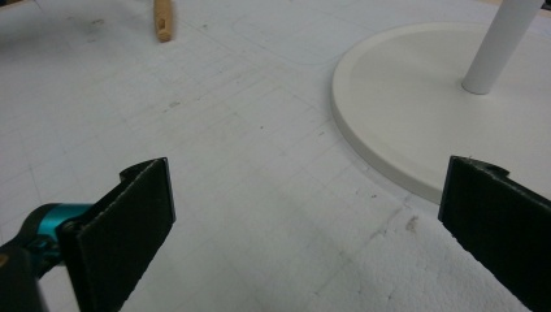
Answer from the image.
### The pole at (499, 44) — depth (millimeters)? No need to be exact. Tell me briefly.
175 mm, roughly.

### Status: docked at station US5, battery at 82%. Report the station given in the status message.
The station is US5.

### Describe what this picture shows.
A gripper's dark fingers are held over a scuffed white surface, with a round white base and its post on the right and a wooden handle near the top left.

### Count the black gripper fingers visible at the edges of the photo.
There are two black gripper fingers.

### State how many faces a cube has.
Six faces

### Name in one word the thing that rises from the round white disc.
Pole

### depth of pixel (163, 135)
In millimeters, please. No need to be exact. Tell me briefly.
Around 212 mm.

